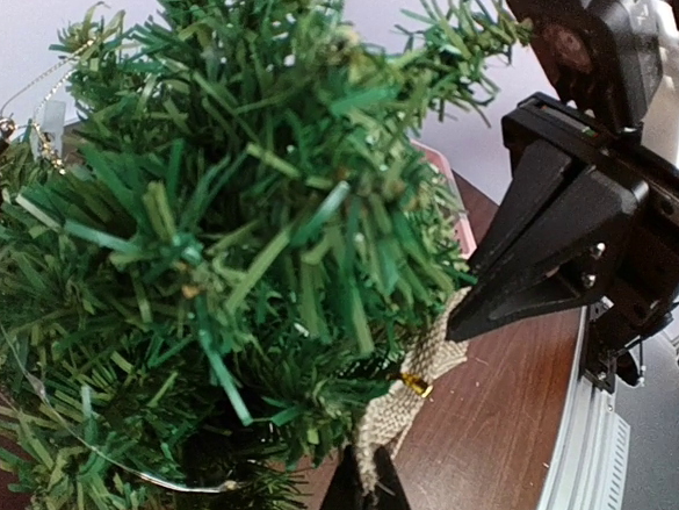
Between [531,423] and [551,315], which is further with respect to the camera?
[551,315]

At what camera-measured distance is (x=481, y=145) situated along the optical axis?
2.212 feet

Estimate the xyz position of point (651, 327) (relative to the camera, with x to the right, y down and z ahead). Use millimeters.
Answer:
(419, 96, 403)

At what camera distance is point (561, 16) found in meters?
0.07

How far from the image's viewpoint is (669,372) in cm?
52.0

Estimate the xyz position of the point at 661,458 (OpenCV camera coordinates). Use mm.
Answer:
(456, 292, 372)

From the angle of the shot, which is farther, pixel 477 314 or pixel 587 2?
pixel 477 314

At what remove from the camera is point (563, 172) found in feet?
0.41

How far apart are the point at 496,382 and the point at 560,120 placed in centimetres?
32.0

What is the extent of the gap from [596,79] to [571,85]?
0.59 inches

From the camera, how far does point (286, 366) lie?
8.3 centimetres

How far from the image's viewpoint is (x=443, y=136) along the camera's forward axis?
712 millimetres

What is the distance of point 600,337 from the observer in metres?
0.48

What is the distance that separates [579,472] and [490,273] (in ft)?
1.23

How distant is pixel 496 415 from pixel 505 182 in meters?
0.46

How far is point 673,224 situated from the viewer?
10.7 centimetres

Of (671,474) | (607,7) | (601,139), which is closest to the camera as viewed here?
(607,7)
